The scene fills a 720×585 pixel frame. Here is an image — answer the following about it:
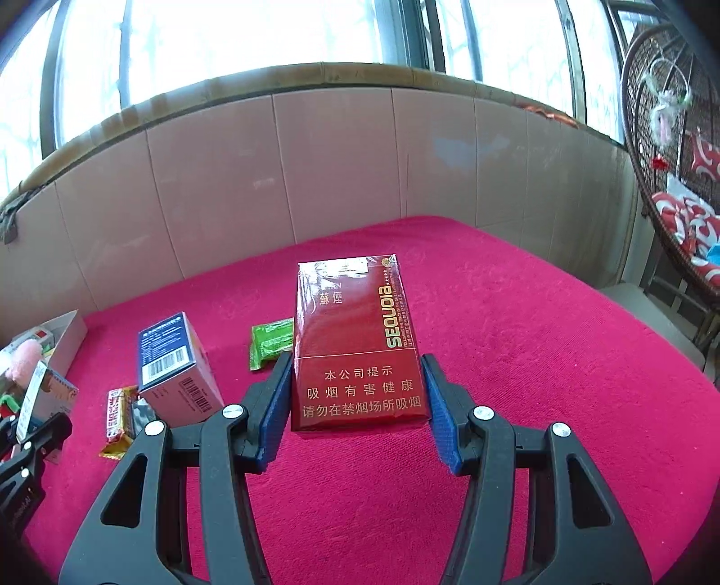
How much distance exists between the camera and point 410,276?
31.1 cm

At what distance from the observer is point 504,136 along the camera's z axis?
1.573ft

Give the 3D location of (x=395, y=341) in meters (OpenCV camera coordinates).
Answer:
(0.015, 0.018, 0.108)

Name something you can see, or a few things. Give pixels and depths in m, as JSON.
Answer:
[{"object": "red cigarette pack", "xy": [355, 341], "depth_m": 0.108}]

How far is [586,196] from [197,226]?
118.3cm

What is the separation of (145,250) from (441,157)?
531 mm

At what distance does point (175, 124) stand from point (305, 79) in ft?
0.705

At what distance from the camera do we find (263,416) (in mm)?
74

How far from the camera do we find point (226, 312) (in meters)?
0.288

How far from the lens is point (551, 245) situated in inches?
28.83

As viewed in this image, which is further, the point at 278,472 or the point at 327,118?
the point at 327,118

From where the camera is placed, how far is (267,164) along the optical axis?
357 millimetres

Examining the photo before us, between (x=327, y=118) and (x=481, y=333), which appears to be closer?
(x=481, y=333)

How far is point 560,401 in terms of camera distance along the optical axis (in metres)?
0.146

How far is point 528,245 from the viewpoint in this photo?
674mm

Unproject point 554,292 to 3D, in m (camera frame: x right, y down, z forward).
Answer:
(0.217, -0.003, 0.249)

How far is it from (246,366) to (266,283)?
5.52 inches

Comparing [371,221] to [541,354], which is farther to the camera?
[371,221]
